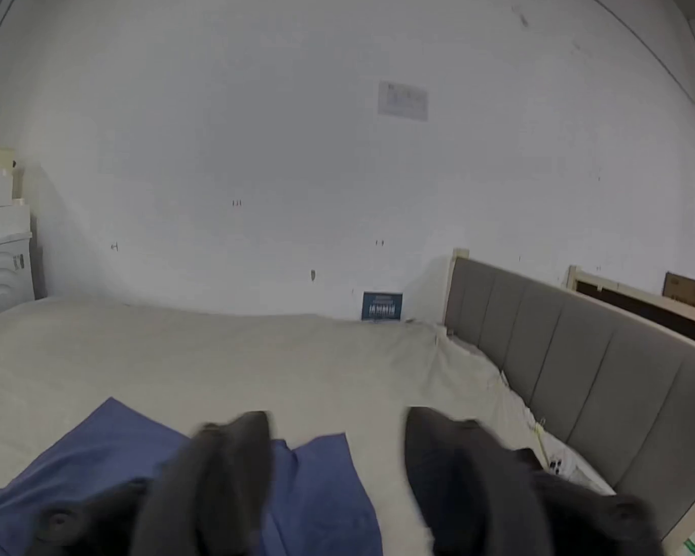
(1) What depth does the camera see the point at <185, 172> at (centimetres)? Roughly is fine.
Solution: 107 centimeters
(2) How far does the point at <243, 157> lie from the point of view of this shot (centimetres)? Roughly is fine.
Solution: 109 centimeters
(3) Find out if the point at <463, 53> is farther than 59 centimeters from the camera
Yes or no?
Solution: yes
